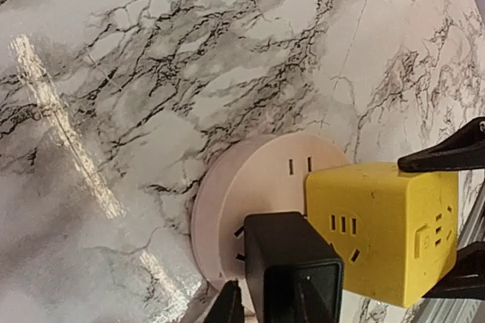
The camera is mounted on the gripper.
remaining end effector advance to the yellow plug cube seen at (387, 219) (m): 0.04
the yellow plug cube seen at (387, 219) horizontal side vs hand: right
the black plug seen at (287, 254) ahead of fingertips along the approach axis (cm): 1
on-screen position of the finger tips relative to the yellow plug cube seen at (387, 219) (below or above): below
